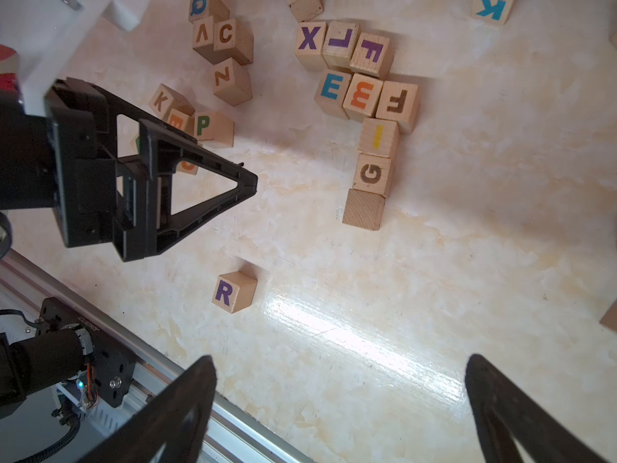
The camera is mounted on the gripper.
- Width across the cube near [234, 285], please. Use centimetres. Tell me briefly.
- Probably around 4.0 centimetres.
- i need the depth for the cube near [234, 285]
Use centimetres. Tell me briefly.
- 26.4 centimetres from the camera.
